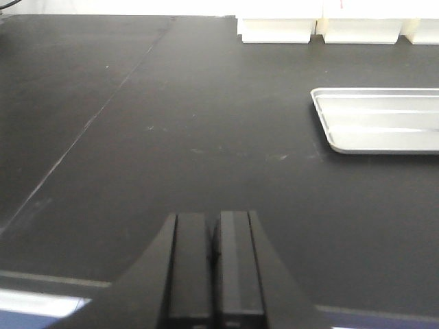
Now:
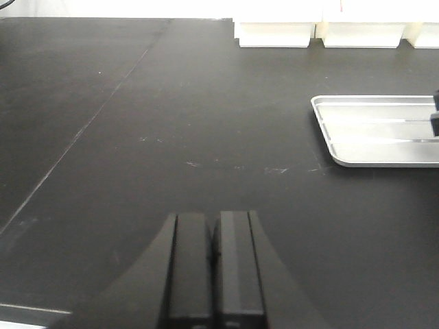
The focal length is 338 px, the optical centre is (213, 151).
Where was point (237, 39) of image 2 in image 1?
[240, 35]
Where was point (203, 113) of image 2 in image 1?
[207, 104]
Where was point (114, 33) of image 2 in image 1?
[120, 29]
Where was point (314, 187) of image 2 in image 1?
[312, 172]
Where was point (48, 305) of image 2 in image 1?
[64, 275]
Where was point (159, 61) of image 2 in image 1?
[164, 56]
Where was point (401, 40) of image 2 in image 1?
[399, 36]
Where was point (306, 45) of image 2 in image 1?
[307, 41]
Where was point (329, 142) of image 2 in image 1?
[327, 131]
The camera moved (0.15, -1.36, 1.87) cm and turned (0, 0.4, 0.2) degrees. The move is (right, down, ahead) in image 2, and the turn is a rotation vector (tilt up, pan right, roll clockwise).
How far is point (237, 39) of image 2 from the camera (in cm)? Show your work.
Match in image 1: (240, 35)
Lens distortion: small
Corrected for the turn = (240, 35) rotated by (0, -0.4, -0.2) degrees = (237, 35)
Shift in y = 35 - 39 = -4 px, too small to triangulate
Depth ~ 69.8 cm
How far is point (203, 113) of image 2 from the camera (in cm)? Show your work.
Match in image 1: (207, 104)
Lens distortion: small
Corrected for the turn = (207, 104) rotated by (0, -0.4, -0.2) degrees = (204, 104)
Shift in y = 104 - 113 = -9 px, too small to triangulate
Depth ~ 45.3 cm
